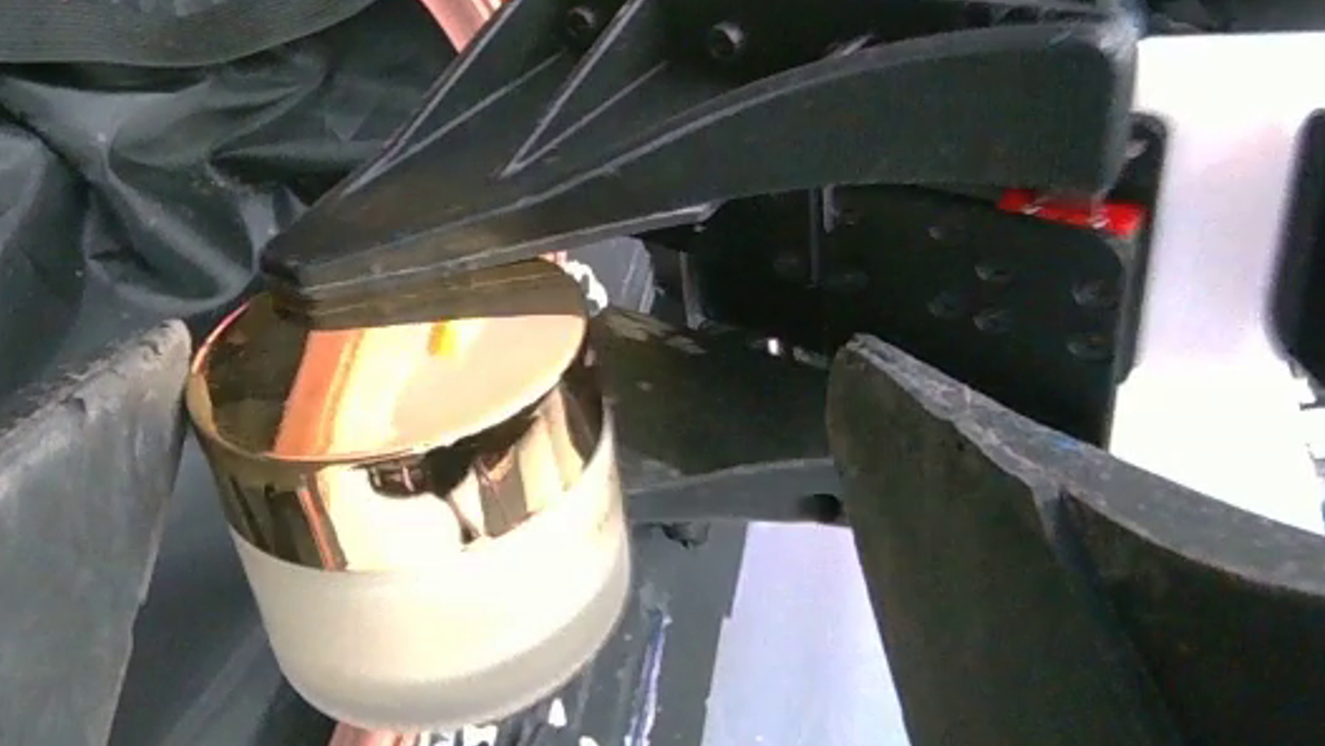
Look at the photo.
Can you estimate how wide the gold-lidded jar actually is, in cm?
=> 5.2
